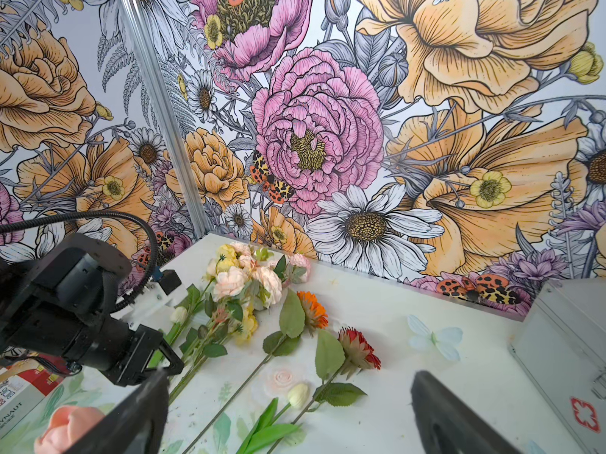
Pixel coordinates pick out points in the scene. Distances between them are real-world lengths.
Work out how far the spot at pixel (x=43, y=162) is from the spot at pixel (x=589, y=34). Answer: 99.4 centimetres
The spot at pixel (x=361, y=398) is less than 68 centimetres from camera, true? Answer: yes
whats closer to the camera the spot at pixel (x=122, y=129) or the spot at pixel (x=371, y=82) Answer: the spot at pixel (x=371, y=82)
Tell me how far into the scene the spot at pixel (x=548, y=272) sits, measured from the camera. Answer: 51.5 centimetres
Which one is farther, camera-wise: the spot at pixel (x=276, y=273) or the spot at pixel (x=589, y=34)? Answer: the spot at pixel (x=276, y=273)
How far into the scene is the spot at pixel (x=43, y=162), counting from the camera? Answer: 55.5 centimetres
